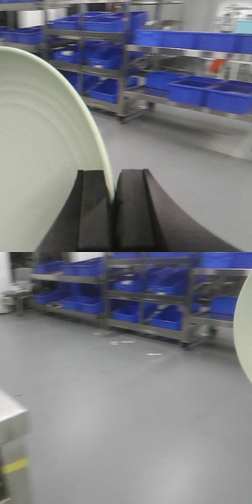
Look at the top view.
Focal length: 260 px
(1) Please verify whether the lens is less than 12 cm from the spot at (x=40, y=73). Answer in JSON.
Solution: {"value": false}
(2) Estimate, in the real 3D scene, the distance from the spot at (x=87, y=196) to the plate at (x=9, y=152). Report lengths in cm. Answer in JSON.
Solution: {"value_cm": 9.8}
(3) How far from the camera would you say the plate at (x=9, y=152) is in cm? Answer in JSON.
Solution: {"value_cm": 17.2}
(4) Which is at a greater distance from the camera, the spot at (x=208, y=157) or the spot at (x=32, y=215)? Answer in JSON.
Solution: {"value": "spot at (x=208, y=157)"}
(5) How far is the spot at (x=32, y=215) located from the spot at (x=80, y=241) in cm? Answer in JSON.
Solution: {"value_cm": 10.6}
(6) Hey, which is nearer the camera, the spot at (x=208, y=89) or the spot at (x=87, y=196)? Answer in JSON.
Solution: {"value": "spot at (x=87, y=196)"}
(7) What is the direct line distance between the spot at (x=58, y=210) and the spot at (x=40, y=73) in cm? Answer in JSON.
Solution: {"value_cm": 8.3}
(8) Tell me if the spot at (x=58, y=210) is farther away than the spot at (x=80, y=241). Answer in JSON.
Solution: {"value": true}
